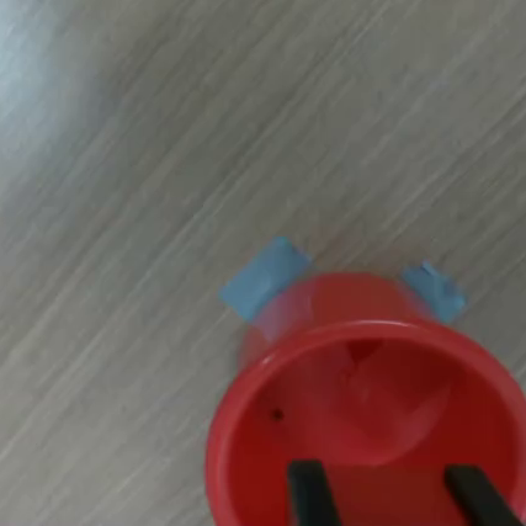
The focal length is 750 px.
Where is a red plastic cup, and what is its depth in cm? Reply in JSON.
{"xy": [351, 381], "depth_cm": 27.9}
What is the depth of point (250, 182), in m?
0.269
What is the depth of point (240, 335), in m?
0.284
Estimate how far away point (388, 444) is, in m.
0.284
